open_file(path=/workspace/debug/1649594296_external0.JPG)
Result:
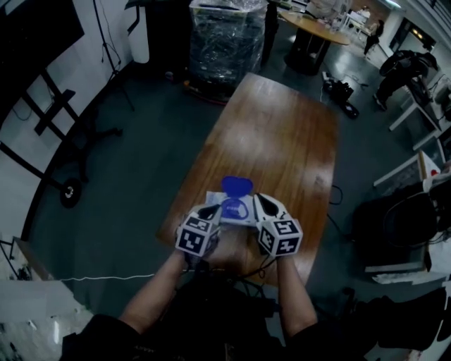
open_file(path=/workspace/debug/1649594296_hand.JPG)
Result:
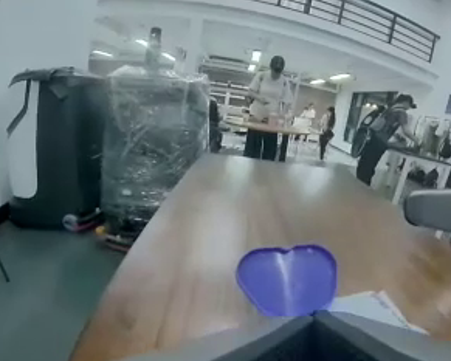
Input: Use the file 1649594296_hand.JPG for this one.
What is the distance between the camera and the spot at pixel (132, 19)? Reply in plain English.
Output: The spot at pixel (132, 19) sits about 13.6 feet away.
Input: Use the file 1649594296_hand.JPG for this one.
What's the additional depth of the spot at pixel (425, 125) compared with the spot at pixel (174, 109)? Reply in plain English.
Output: 9.6 feet, approximately.
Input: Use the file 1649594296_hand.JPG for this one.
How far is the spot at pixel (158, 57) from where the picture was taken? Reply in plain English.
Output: Roughly 4.5 feet.
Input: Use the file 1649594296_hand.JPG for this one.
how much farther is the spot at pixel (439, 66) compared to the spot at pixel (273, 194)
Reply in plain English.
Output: Close to 10.5 feet.
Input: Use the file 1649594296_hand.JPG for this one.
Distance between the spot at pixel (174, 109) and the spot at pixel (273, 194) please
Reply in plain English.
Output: Straight line: 2.8 feet.
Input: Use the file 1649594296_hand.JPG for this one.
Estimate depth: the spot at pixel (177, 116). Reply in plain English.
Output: Depth: 4.0 feet.
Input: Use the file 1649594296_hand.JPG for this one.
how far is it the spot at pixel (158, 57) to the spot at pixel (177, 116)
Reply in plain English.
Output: ~1.5 feet
